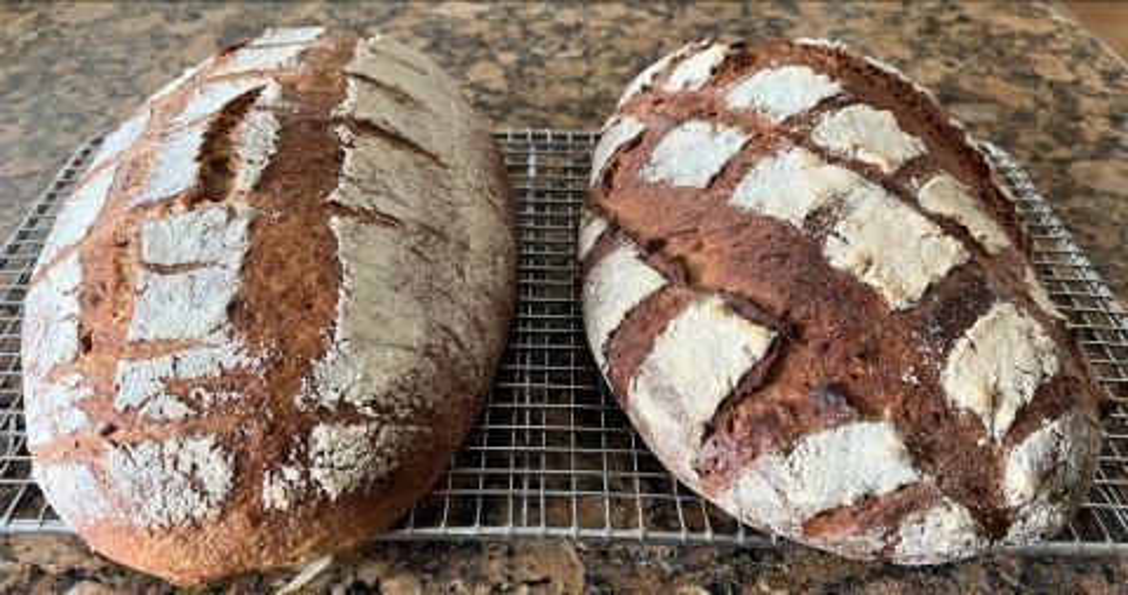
(1) The loaf of bread at column 269, row 306 is how far from the camera?
Solution: 52.1 cm
(2) Point column 835, row 382 is how far from the camera?
Solution: 51.2 cm
(3) Point column 920, row 332 is how far from the camera?
Solution: 51.3 cm
(4) Point column 121, row 358 is how far from the camera?
Solution: 51.2 cm
(5) Point column 175, row 419 is how far from the camera?
Solution: 49.7 cm
